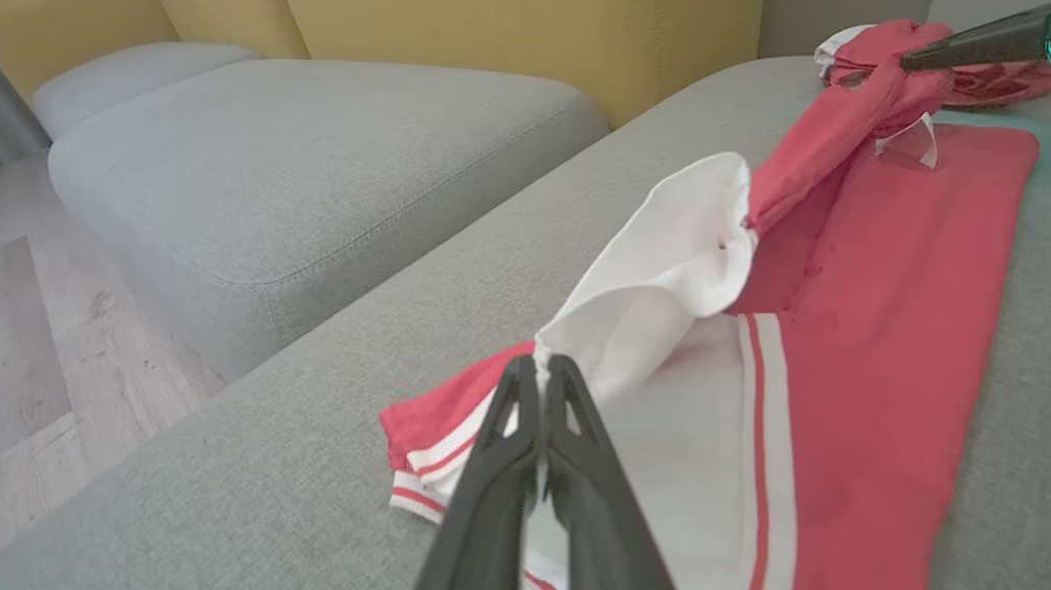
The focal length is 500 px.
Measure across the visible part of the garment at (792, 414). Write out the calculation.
True size ≈ 14.4 cm
Edge pixels: (630, 219), (927, 577)
Size in pixels = √((927 - 630)² + (577 - 219)²) = 465 px
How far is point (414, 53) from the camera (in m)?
1.00
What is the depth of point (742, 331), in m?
0.22
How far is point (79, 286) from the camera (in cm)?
123.8
